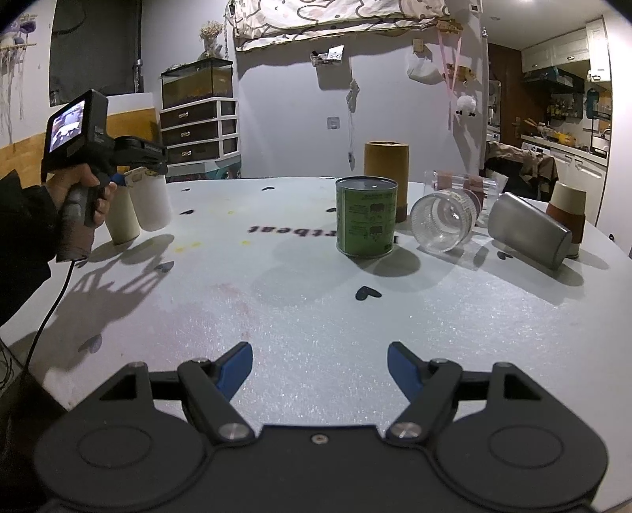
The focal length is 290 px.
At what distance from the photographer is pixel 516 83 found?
2.204 metres

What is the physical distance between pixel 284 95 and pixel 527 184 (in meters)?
1.206

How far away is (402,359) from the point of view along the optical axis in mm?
111

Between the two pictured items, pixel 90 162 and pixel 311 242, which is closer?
pixel 90 162

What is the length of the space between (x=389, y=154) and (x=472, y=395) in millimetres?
374

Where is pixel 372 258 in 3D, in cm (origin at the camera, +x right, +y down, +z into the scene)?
(5.7, -1.9, 33.9)

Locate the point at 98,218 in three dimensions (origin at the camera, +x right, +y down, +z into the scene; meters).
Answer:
(-0.268, -0.067, 0.270)

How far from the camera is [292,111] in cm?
117.2

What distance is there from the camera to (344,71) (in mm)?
1028

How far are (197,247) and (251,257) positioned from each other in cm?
9.5

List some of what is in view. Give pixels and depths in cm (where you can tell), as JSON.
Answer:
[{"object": "glass cup", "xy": [444, 221]}, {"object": "upside-down paper cup", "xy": [567, 213], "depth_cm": 30.9}, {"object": "metal cup", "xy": [529, 231], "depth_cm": 31.1}, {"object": "green tin", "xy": [366, 221], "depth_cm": 31.7}, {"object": "brown cylinder", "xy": [386, 174]}, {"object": "beige cup", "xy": [123, 219], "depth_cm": 39.6}]

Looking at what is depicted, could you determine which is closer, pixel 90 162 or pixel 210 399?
pixel 210 399

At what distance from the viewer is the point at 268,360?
20.6 centimetres

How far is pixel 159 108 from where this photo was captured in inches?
49.56

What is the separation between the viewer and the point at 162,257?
14.25 inches

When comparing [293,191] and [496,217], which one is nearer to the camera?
[496,217]

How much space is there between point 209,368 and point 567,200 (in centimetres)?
46.8

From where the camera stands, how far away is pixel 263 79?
1111 mm
